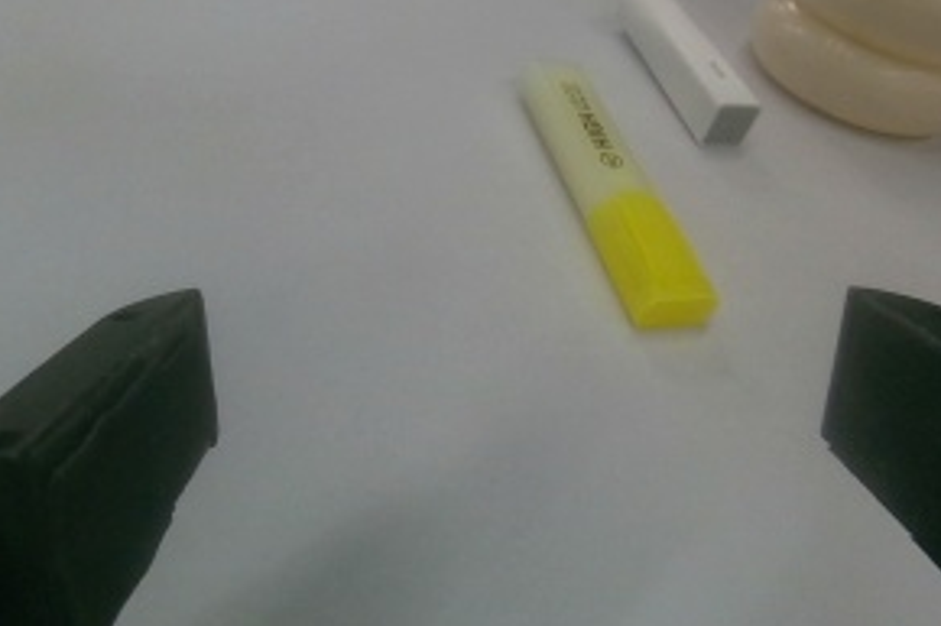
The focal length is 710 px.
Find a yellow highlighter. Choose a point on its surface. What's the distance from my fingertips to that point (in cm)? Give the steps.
Where the fingertips would meet: at (511, 322), depth ~ 11.4 cm
Yellow highlighter: at (666, 296), depth ~ 18.7 cm
Ahead = object depth - fingertip depth = 18.7 - 11.4 = 7.3 cm
Right of the fingertips ~ 4.7 cm
Down from the fingertips ~ -0.2 cm
Straight-line distance = sqrt(ahead**2 + right**2 + down**2) = sqrt(7.3**2 + 4.7**2 + (-0.2)**2) = 8.7 cm
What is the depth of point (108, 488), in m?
0.07
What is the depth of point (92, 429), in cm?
6.6
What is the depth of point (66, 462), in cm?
6.2
